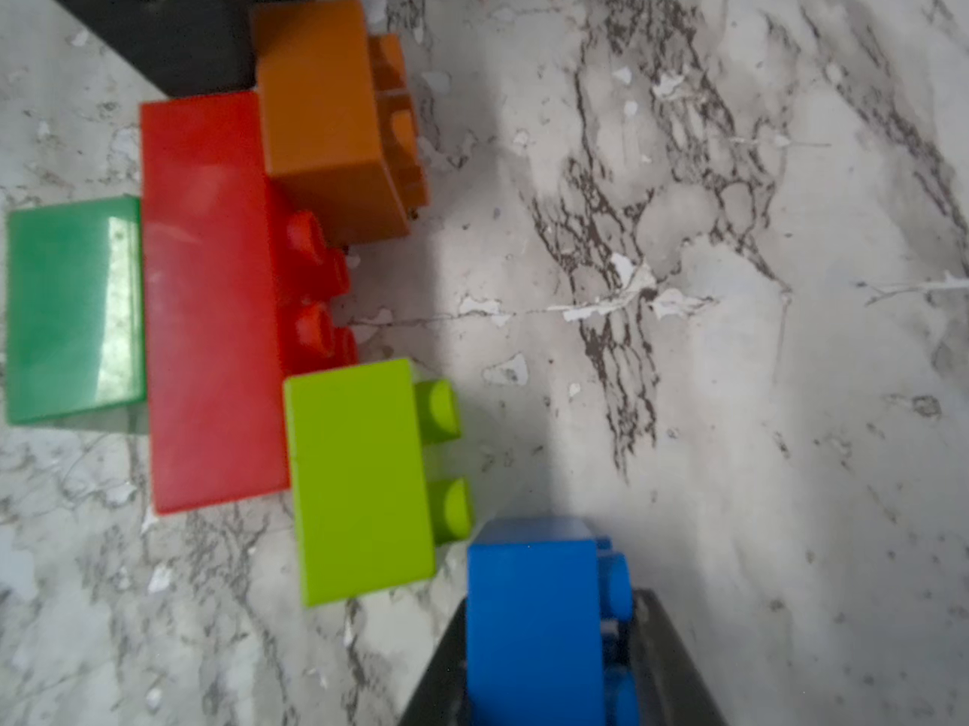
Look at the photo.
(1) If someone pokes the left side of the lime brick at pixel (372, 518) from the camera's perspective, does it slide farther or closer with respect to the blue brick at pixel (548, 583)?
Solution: closer
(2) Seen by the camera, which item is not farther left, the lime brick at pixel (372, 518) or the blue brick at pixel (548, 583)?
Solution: the blue brick
